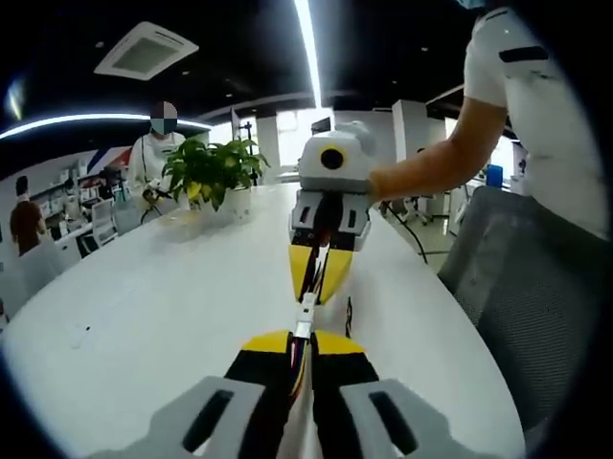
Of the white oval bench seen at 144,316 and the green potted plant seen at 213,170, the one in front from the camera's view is the white oval bench.
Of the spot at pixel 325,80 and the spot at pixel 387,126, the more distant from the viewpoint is the spot at pixel 387,126.
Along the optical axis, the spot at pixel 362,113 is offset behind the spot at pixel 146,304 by 4.445 m.
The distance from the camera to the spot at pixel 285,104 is 4.759 m.
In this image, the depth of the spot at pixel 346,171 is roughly 0.201 m.
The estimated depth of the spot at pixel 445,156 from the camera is 0.260 m.
